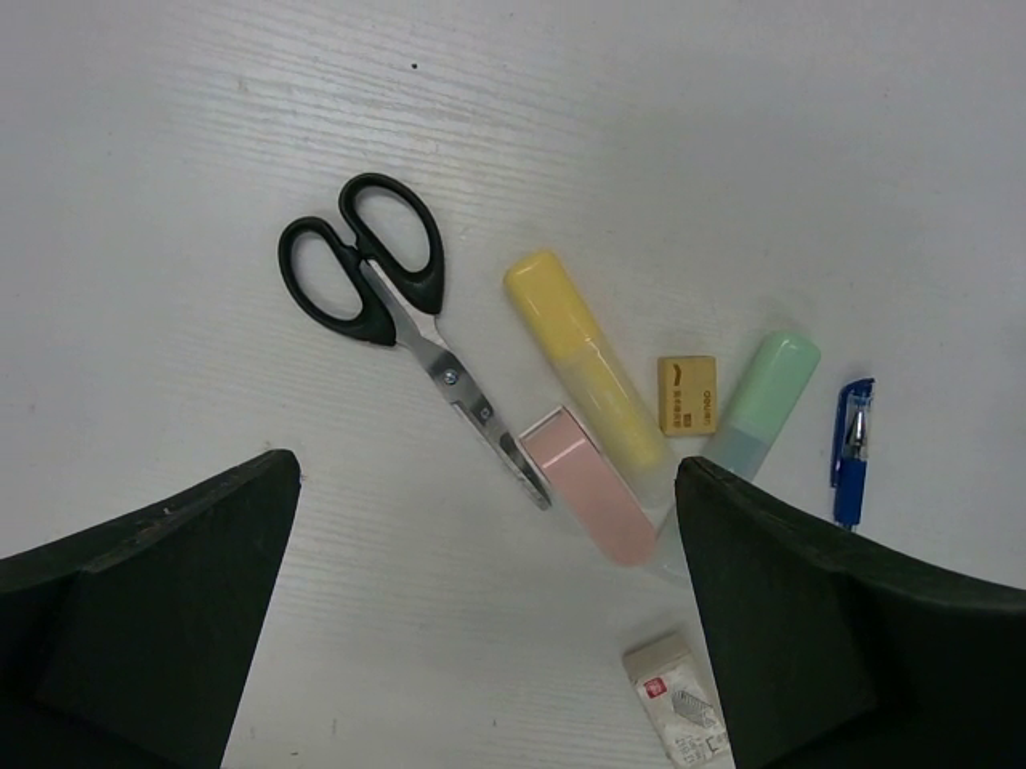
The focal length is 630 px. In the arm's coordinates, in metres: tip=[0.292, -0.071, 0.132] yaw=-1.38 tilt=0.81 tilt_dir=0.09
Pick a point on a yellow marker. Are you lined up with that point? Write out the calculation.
Yellow marker: pixel (542, 292)
Going straight down, the gripper lands at: (465, 412)
Error right in the picture ≈ 0.030 m
Error up in the picture ≈ 0.049 m
Picture right, in the arm's axes = (cos(yaw), sin(yaw)) = (cos(-1.38), sin(-1.38)) = (0.190, -0.982)
Picture up, in the arm's axes = (-sin(yaw), cos(yaw)) = (0.982, 0.190)
Move = error right × picture right + error up × picture up = 0.030 × (0.190, -0.982) + 0.049 × (0.982, 0.190) = (0.054, -0.020) m
New position = tip + move = (0.292, -0.071) + (0.054, -0.020) = (0.346, -0.091) m
Distance to move = √(0.054² + (-0.020)²) = 0.058 m
Lined up (within 0.02 m)? 0.058 ≥ 0.02, so no
